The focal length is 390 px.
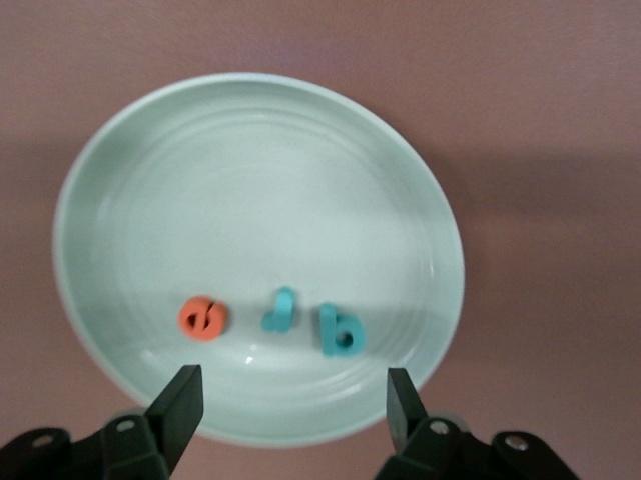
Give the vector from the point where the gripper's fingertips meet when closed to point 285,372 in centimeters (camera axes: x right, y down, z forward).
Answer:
(-1.2, 1.9, 7.0)

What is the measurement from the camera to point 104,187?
0.187 metres

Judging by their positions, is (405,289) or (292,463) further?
(292,463)

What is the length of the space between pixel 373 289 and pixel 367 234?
3.2 centimetres

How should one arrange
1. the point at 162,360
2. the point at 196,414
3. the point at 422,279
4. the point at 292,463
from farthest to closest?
the point at 292,463 → the point at 162,360 → the point at 422,279 → the point at 196,414

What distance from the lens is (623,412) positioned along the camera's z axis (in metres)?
0.230

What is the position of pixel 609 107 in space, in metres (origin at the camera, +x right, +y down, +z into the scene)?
(0.129, -0.061, 0.173)

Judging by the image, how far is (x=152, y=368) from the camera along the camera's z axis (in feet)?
0.746

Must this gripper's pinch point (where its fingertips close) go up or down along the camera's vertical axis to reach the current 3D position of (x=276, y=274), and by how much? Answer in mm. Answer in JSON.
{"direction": "up", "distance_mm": 42}

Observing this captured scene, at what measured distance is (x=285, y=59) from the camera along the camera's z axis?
0.576 feet

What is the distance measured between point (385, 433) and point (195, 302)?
0.147m

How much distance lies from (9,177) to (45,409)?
162mm

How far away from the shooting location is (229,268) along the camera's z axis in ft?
0.697

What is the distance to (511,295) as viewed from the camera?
0.209 metres

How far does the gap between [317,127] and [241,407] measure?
170mm

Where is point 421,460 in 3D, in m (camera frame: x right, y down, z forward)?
(0.024, 0.053, 0.093)

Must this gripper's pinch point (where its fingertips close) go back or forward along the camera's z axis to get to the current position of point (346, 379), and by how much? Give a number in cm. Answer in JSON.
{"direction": "forward", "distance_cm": 6.3}

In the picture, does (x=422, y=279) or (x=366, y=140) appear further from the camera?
(x=422, y=279)

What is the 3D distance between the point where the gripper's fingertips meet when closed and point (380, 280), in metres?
0.072

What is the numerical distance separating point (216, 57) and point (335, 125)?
0.063m

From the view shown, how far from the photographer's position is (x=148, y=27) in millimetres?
175

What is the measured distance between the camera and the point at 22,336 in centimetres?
24.2

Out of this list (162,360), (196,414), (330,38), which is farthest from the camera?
(162,360)

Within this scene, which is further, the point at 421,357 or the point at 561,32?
the point at 421,357

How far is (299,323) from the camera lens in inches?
8.73

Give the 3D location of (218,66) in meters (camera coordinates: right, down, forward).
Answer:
(-0.048, -0.081, 0.179)

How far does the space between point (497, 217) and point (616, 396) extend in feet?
0.452
